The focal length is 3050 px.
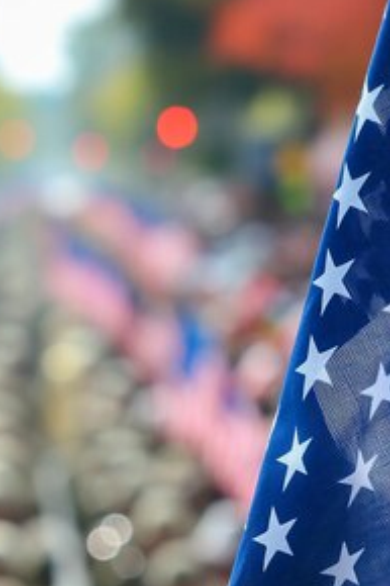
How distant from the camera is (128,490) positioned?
21919 mm

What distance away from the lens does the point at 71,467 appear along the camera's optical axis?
27.1 metres

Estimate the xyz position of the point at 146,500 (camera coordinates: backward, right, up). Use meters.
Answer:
(-19.45, -0.31, -1.32)

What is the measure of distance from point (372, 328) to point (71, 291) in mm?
56642

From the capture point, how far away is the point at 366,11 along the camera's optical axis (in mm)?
53615

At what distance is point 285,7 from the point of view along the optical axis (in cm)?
5787

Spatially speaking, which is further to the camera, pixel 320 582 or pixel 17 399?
pixel 17 399

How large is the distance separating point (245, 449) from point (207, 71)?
56.2m

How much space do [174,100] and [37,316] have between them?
23515 millimetres

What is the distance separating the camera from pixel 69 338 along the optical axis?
41.5 metres

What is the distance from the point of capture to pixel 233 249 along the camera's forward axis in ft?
210

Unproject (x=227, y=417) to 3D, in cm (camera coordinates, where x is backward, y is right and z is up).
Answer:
(-2209, 23, -90)

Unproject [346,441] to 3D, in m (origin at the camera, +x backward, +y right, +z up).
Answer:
(-4.00, 0.20, -0.20)

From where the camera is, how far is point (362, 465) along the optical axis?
13.2ft

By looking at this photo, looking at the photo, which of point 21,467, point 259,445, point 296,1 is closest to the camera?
point 259,445

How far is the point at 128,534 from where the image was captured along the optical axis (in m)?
19.3

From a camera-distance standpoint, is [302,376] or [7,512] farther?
[7,512]

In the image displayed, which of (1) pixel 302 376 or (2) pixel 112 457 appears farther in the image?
(2) pixel 112 457

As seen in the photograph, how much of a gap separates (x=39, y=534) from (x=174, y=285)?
2898cm

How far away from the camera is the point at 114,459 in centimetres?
2391

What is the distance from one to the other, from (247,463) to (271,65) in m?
45.6

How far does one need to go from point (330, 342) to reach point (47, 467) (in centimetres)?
3540

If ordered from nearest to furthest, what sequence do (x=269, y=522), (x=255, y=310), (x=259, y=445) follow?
(x=269, y=522), (x=259, y=445), (x=255, y=310)
